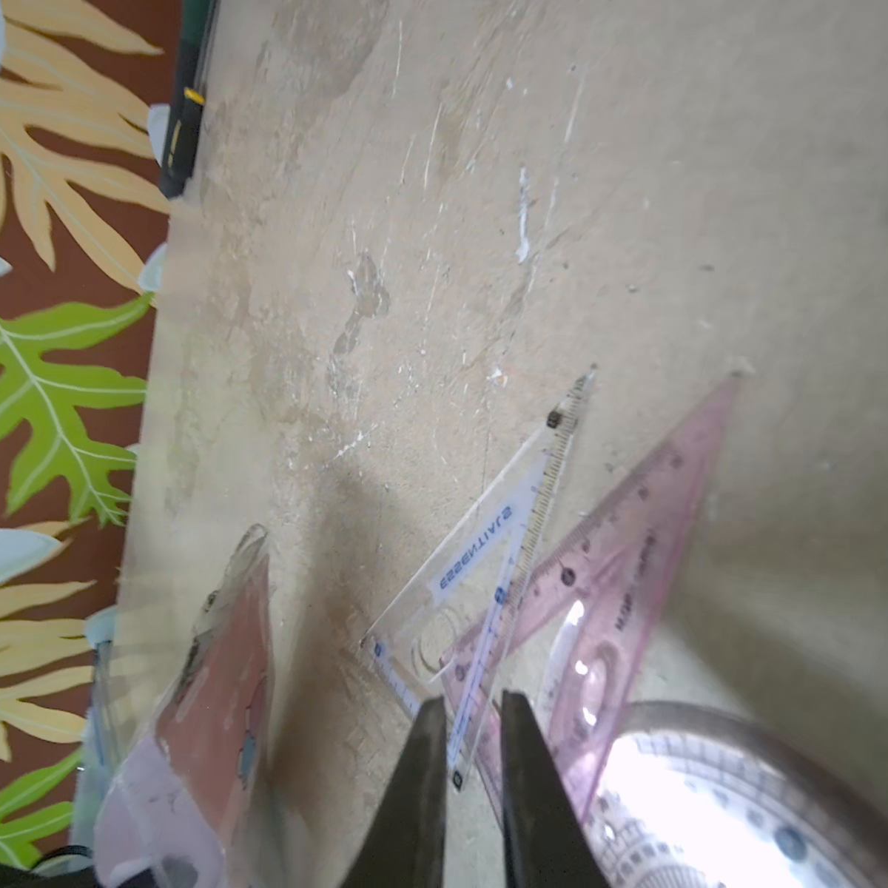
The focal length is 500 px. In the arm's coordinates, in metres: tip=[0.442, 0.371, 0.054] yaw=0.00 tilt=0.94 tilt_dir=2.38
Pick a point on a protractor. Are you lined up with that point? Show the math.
Protractor: at (721, 801)
Where the gripper would land if lowered straight down: (586, 679)
Offset right in the picture ≈ 0.030 m
Offset up in the picture ≈ -0.016 m
Picture right, in the arm's axes = (cos(yaw), sin(yaw)) = (cos(0.00), sin(0.00)) = (1.000, 0.000)
Picture up, in the arm's axes = (-sin(yaw), cos(yaw)) = (0.000, 1.000)
Move = offset right × picture right + offset up × picture up = 0.030 × (1.000, 0.000) + (-0.016) × (0.000, 1.000) = (0.030, -0.016) m
Target = tip + move = (0.442, 0.371) + (0.030, -0.016) = (0.472, 0.355) m
Distance to move = √(0.030² + (-0.016)²) = 0.034 m
Lined up (within 0.02 m)? 0.034 ≥ 0.02, so no
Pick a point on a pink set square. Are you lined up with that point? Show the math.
Pink set square: at (613, 567)
Where the gripper would land if lowered straight down: (586, 679)
Offset right in the picture ≈ 0.009 m
Offset up in the picture ≈ 0.026 m
Picture right, in the arm's axes = (cos(yaw), sin(yaw)) = (cos(0.00), sin(0.00)) = (1.000, 0.000)
Picture up, in the arm's axes = (-sin(yaw), cos(yaw)) = (0.000, 1.000)
Move = offset right × picture right + offset up × picture up = 0.009 × (1.000, 0.000) + 0.026 × (0.000, 1.000) = (0.009, 0.026) m
Target = tip + move = (0.442, 0.371) + (0.009, 0.026) = (0.451, 0.397) m
Distance to move = √(0.009² + 0.026²) = 0.028 m
Lined up (within 0.02 m)? 0.028 ≥ 0.02, so no
